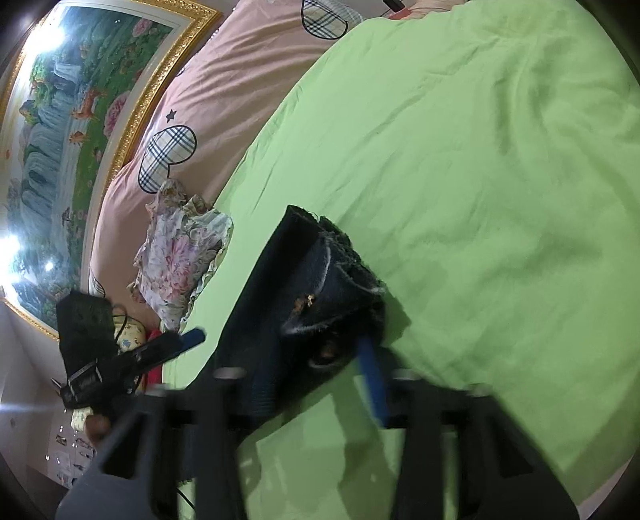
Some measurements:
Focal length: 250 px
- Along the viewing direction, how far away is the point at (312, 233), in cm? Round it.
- 15 centimetres
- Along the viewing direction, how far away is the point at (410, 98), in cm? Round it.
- 18 centimetres
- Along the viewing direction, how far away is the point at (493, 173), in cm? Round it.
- 9 centimetres
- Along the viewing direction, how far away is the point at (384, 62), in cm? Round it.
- 26 centimetres
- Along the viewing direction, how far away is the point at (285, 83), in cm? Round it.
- 49 centimetres
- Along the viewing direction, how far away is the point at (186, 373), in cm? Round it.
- 46 centimetres
